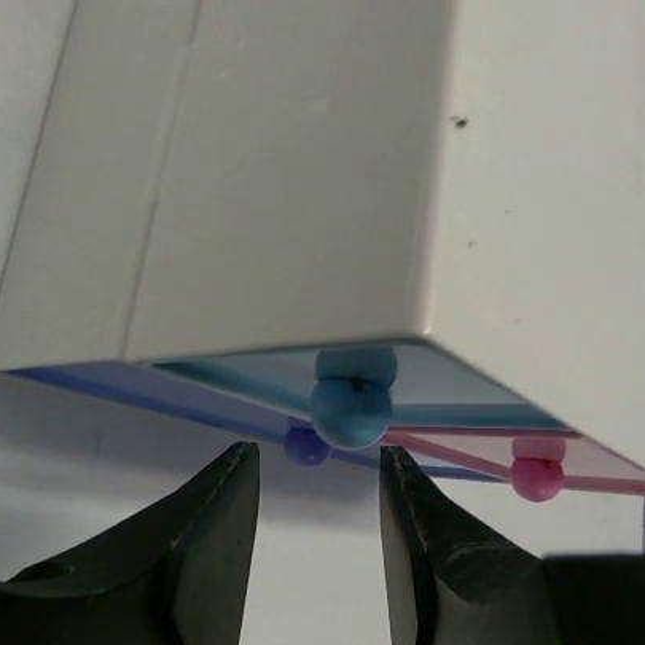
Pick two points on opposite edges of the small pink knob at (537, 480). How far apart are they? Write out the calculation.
Actual size ~ 1.8 cm
Edges: (512, 480), (562, 480)
Apparent size = 562 - 512 = 50 px
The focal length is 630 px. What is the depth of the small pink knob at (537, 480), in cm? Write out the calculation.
Distance from the camera = focal length * actual size / apparent size = 630 * 1.8 / 50 = 22.7 cm
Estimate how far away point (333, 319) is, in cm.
10.1
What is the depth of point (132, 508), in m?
0.234
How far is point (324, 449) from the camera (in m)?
0.254
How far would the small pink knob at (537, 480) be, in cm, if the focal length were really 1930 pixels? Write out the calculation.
Distance from the camera = focal length * actual size / apparent size = 1930 * 1.8 / 50 = 69.5 cm
